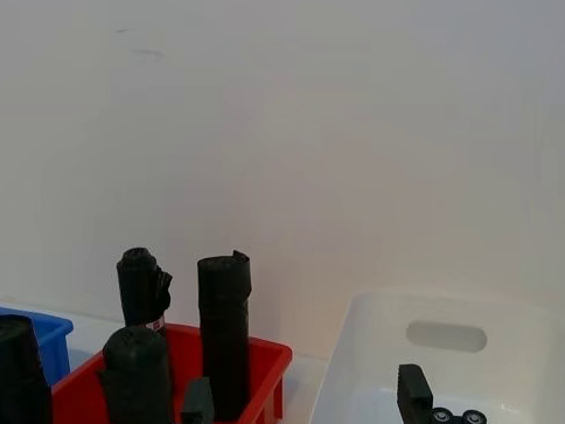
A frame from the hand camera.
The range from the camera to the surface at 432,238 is 0.48 m.
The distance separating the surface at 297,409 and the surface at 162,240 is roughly 0.26 m.
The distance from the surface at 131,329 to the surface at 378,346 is 0.28 m.
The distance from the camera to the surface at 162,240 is 0.58 m.
